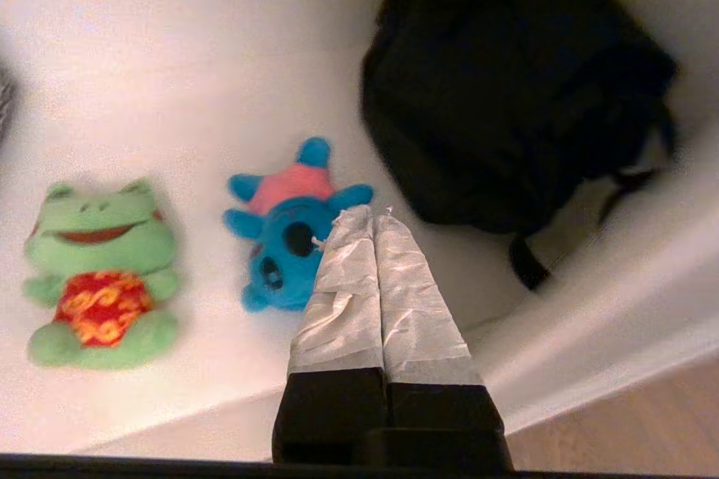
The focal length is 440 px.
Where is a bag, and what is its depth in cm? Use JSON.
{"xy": [517, 79], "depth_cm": 43.6}
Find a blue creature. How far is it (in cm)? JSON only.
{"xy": [291, 197], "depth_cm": 45.0}
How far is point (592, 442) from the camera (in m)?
0.90
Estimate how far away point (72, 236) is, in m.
0.40
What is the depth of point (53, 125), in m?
0.56
